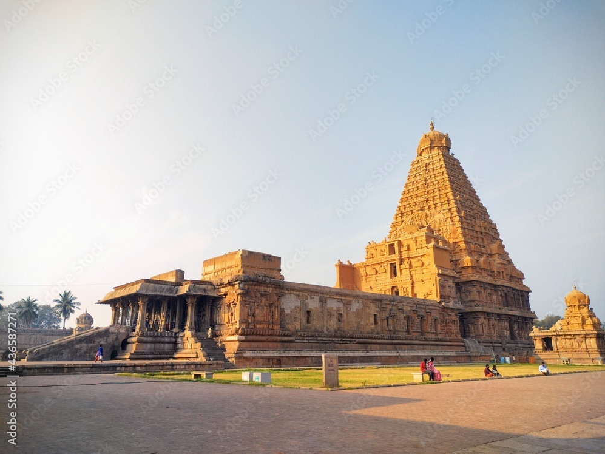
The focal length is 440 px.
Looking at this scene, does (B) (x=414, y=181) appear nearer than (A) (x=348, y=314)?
No

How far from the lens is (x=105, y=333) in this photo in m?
30.0

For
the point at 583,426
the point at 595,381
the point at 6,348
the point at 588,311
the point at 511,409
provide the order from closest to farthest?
1. the point at 583,426
2. the point at 511,409
3. the point at 595,381
4. the point at 6,348
5. the point at 588,311

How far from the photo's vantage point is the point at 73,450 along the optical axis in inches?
244

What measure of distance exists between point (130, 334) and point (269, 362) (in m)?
9.95

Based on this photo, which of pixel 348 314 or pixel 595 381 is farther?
pixel 348 314

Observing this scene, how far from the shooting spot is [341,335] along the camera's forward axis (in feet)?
120

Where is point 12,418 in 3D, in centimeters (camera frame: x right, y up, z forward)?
(-554, -366, 832)

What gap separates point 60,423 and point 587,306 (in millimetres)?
53677

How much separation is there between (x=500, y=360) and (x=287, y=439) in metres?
48.5

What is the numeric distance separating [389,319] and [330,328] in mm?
7938

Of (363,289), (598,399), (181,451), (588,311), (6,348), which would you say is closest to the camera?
(181,451)

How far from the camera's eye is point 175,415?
359 inches

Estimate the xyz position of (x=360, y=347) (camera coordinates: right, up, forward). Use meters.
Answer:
(5.00, -10.35, 37.41)

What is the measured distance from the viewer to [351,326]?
37812 mm

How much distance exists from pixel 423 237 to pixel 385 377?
3534 cm

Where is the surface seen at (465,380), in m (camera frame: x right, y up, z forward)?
(7.12, -6.69, 19.00)

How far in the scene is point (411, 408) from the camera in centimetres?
1013

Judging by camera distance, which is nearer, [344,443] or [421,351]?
[344,443]

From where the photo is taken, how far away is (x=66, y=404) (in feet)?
34.7

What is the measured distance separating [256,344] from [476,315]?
1299 inches

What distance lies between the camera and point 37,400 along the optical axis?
1127cm

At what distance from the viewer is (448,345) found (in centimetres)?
4600
